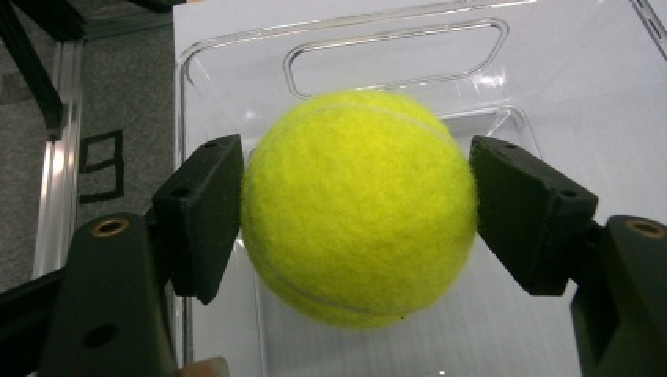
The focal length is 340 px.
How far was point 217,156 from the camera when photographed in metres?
0.093

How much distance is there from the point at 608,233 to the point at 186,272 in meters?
0.092

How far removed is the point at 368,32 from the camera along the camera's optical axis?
4.81 inches

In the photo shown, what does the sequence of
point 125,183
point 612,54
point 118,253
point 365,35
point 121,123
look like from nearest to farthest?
point 118,253 → point 365,35 → point 612,54 → point 125,183 → point 121,123

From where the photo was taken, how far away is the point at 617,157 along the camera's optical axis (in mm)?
174

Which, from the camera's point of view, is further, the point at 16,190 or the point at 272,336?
the point at 16,190

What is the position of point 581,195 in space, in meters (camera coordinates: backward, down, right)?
(-0.075, 0.002, 0.055)

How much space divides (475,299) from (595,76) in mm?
145

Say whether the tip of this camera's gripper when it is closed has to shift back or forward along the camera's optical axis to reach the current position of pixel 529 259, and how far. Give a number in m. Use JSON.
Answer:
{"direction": "back", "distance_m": 0.025}

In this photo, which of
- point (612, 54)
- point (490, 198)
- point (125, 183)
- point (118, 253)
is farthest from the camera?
point (125, 183)

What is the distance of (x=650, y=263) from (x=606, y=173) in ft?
0.453

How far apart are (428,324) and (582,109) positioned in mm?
143

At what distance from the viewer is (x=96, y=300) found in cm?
5.6

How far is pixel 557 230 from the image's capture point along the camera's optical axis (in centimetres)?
7.6

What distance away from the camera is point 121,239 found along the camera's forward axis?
70 mm

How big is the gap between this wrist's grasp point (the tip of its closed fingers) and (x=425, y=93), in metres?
0.107

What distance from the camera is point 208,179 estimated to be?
8.2cm

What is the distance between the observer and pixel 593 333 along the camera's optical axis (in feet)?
0.225

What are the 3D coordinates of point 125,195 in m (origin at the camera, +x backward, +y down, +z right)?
(-0.903, 0.018, -0.554)

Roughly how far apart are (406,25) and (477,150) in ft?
0.173

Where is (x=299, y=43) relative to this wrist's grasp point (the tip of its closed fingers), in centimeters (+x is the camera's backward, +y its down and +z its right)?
(-1.6, -4.8, -1.7)

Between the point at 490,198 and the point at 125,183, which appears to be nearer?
the point at 490,198

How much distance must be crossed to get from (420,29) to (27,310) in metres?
0.134

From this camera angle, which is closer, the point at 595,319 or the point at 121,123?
the point at 595,319

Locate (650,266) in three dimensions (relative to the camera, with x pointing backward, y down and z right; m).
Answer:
(-0.061, 0.014, 0.057)

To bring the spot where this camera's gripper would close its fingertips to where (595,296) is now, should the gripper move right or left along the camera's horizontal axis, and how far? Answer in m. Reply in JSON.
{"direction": "right", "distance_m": 0.051}

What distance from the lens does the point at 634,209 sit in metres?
0.165
